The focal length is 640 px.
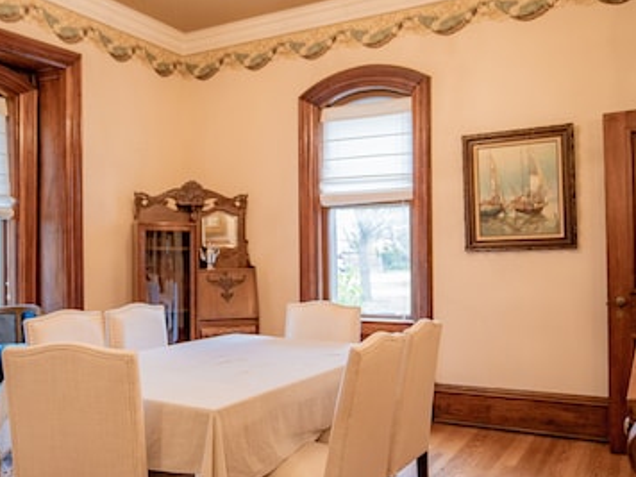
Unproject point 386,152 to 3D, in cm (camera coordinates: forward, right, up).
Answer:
(510, 52, 66)

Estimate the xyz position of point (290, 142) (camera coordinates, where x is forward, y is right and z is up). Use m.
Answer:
(5.39, -0.24, 0.80)

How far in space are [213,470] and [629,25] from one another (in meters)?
3.87

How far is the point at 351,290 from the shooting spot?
529cm

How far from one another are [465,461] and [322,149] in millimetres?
2659

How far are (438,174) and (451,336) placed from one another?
1.19m

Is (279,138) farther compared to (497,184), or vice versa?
(279,138)

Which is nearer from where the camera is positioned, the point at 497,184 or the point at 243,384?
the point at 243,384

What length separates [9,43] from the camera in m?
4.19

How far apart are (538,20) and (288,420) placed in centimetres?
346

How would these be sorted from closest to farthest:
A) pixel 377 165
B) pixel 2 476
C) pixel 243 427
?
pixel 243 427
pixel 2 476
pixel 377 165

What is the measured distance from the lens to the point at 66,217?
4601 millimetres

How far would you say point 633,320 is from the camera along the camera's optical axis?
4.06m

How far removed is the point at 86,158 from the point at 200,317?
1.53 meters

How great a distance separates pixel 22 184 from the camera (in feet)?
15.2

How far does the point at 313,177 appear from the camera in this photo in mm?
5289

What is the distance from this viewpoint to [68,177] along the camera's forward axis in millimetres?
4613

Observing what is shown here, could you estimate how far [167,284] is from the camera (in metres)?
5.13

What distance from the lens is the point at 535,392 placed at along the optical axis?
4.50 m

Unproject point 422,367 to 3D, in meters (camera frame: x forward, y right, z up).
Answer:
(2.68, 0.42, -0.53)

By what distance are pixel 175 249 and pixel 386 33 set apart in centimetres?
236

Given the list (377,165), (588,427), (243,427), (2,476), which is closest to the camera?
(243,427)

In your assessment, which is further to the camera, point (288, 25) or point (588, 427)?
point (288, 25)
